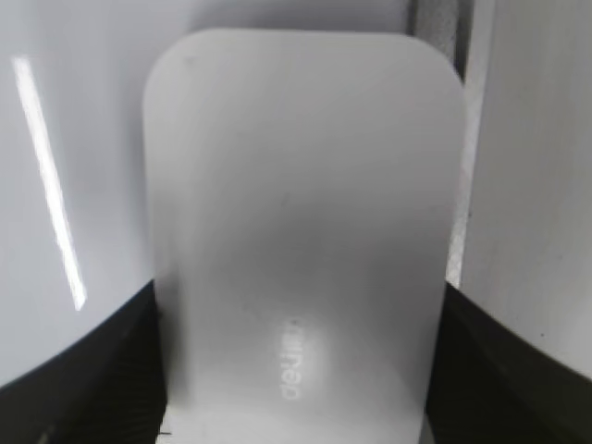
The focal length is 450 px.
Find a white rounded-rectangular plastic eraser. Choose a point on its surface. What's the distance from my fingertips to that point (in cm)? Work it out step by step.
Where the fingertips would meet: at (293, 300), depth ≈ 12.1 cm
White rounded-rectangular plastic eraser: at (302, 232), depth ≈ 8.9 cm
Ahead = object depth − fingertip depth = 8.9 − 12.1 = -3.2 cm
Right of the fingertips ≈ 0.2 cm
Down from the fingertips ≈ -2.0 cm
Straight-line distance = √(ahead² + right² + down²) = √((-3.2)² + 0.2² + (-2.0)²) = 3.8 cm
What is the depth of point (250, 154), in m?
0.09
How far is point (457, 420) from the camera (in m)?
0.09
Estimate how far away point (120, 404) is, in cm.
7.9
